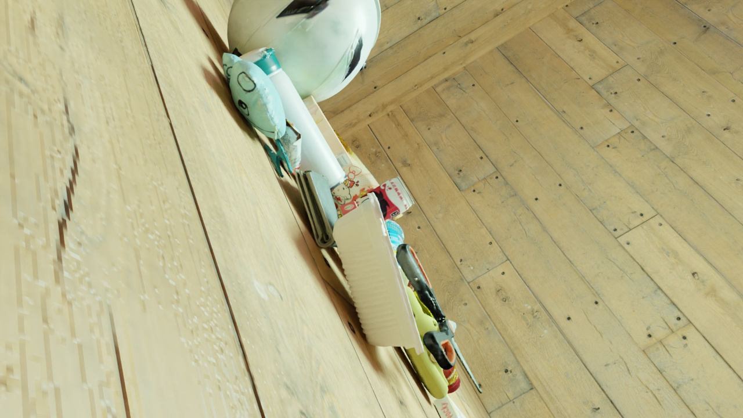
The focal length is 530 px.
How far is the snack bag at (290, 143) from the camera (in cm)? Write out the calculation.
Edge pixels: (292, 124), (292, 172)
Actual span parallel to the image plane ≈ 6.4 cm
Span in pixels = 172 - 124 = 48 px
Distance = focal length × actual span / span in pixels = 530 × 6.4 / 48 = 70.7 cm
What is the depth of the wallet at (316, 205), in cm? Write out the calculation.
Edge pixels: (308, 170), (333, 247)
Actual span parallel to the image plane ≈ 10.5 cm
Span in pixels = √((333 - 308)² + (247 - 170)²) = 81 px
Distance = focal length × actual span / span in pixels = 530 × 10.5 / 81 = 68.7 cm
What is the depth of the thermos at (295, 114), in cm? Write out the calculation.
Edge pixels: (252, 50), (333, 188)
Actual span parallel to the image plane ≈ 23.2 cm
Span in pixels = √((333 - 252)² + (188 - 50)²) = 160 px
Distance = focal length × actual span / span in pixels = 530 × 23.2 / 160 = 76.8 cm
